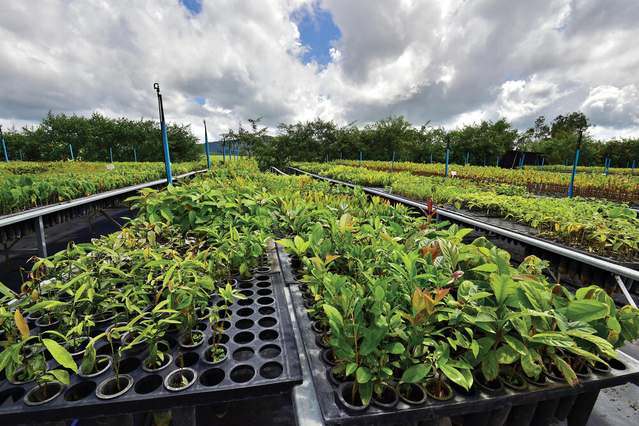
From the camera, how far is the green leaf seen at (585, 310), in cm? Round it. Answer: 52cm.
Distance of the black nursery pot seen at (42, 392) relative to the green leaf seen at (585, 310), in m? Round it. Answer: 0.88m.
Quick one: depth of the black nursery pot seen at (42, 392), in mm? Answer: 519mm.
